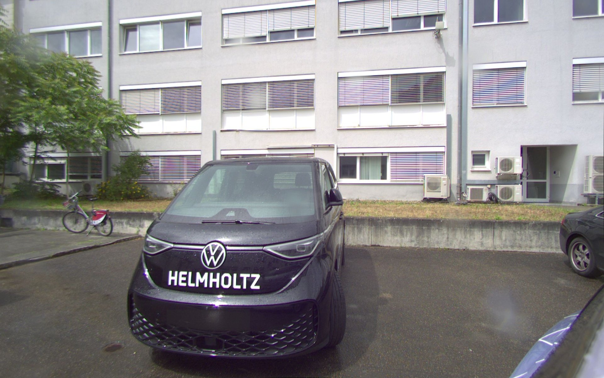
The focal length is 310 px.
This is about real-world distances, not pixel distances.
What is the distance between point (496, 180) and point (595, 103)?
13.8 ft

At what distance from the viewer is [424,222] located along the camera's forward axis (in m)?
7.31

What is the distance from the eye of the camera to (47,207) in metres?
9.65

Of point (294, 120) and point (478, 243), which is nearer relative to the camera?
point (478, 243)

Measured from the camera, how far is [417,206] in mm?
10036

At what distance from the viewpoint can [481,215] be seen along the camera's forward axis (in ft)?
25.0

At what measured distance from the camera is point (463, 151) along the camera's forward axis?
12186mm

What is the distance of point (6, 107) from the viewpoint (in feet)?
33.2

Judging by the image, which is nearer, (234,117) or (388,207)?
(388,207)

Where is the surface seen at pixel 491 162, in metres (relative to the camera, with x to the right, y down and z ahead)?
(7.48, -0.86, 12.06)

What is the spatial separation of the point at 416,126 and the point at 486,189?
11.3 ft

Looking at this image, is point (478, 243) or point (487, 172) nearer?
point (478, 243)

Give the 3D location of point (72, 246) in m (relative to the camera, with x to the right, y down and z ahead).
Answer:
(-5.05, 1.32, 7.01)

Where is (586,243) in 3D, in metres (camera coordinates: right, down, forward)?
(4.86, 0.93, 5.27)

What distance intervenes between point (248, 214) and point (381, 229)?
529 cm

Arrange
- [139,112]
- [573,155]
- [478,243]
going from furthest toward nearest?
[139,112], [573,155], [478,243]

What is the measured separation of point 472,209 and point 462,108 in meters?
4.70

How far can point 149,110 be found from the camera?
14.8 m

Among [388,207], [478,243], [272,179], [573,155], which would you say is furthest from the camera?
[573,155]

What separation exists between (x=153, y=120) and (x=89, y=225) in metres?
7.59

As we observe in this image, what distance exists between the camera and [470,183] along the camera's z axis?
12.2 metres

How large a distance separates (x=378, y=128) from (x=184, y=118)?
347 inches

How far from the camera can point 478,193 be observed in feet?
38.3
